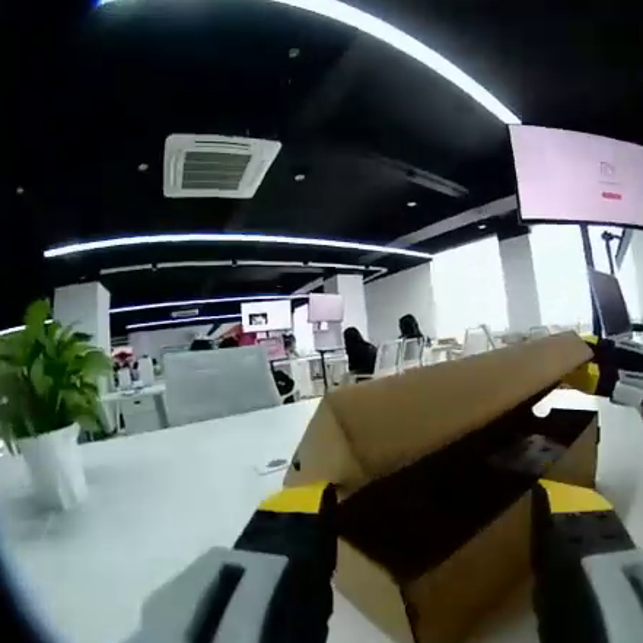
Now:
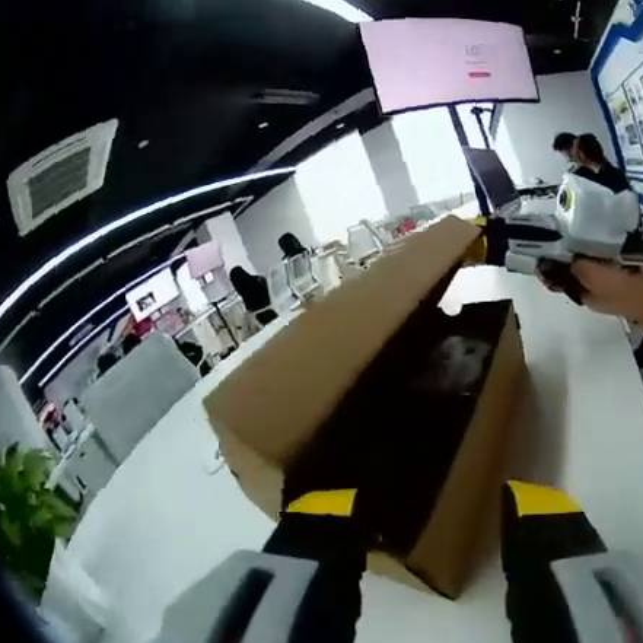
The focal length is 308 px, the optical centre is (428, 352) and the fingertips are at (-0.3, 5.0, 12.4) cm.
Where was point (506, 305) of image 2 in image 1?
[591, 416]
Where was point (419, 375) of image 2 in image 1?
[496, 452]
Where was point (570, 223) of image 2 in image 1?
out of view
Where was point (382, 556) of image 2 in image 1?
[383, 577]
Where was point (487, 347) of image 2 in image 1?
[561, 448]
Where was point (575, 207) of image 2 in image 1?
out of view
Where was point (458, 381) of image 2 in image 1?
[527, 469]
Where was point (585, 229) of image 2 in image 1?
out of view
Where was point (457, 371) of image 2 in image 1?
[528, 461]
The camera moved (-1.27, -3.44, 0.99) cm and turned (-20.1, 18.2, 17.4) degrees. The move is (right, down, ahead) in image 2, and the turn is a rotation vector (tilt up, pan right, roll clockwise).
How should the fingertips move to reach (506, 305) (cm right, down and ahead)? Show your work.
In image 1: (591, 416)
Lens distortion: too large to triangulate
Depth ≈ 33.9 cm
Right of the camera ≈ 8.9 cm
Down from the camera ≈ -5.4 cm
Offset = (right, down, depth) - fingertips = (8.9, -5.4, 33.9) - (-0.3, 5.0, 12.4) = (9.2, -10.4, 21.5) cm
Between the fingers? no
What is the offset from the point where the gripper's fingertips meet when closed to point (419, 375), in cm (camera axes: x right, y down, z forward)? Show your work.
In image 1: (496, 452)
Lens distortion: too large to triangulate
Depth ≈ 32.2 cm
Right of the camera = (x - centre x) * depth / focal length = (419 - 428) * 32.2 / 308 = -0.9 cm
Down from the camera = (y - centre y) * depth / focal length = (375 - 352) * 32.2 / 308 = 2.4 cm
Offset = (right, down, depth) - fingertips = (-0.9, 2.4, 32.2) - (-0.3, 5.0, 12.4) = (-0.6, -2.6, 19.8) cm
Between the fingers? no
